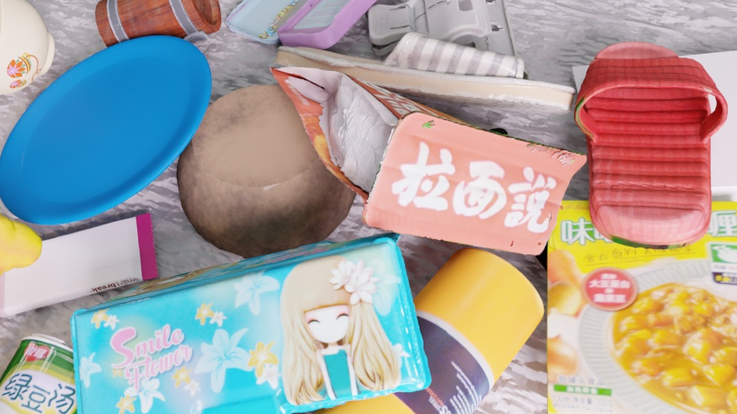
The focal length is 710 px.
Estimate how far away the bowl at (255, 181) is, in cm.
62.1
